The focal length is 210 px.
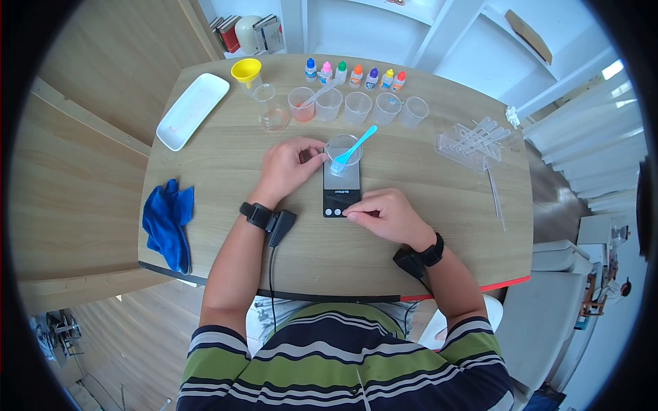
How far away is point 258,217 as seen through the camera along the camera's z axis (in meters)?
0.34

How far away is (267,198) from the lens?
1.124 feet

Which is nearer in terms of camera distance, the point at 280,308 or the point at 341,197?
the point at 341,197

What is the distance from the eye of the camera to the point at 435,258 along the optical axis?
0.33m

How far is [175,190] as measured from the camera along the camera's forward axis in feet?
1.24

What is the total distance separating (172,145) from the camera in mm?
379

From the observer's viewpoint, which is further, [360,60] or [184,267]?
[360,60]

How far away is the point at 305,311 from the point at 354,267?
0.620 feet

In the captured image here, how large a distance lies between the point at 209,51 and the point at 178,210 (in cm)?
81.2

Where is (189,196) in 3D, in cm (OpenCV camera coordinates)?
(-30.9, -2.5, 38.5)

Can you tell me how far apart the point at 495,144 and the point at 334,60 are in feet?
1.52

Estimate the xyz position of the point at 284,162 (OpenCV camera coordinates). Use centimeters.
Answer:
(-7.7, -7.6, 33.8)

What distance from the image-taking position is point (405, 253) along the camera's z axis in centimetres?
36.5

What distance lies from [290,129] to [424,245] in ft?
1.14

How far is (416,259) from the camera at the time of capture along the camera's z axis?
361 millimetres

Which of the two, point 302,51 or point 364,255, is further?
point 302,51

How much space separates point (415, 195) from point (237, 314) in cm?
41.9

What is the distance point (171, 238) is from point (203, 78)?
0.41 meters

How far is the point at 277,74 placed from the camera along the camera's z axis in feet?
1.48

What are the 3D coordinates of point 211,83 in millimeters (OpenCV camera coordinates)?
(-305, -319, 405)

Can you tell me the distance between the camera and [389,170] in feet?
1.39

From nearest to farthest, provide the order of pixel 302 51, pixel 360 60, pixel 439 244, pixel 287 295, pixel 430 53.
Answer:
pixel 439 244 → pixel 287 295 → pixel 360 60 → pixel 430 53 → pixel 302 51

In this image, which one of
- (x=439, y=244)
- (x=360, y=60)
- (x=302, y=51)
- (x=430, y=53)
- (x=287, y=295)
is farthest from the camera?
(x=302, y=51)
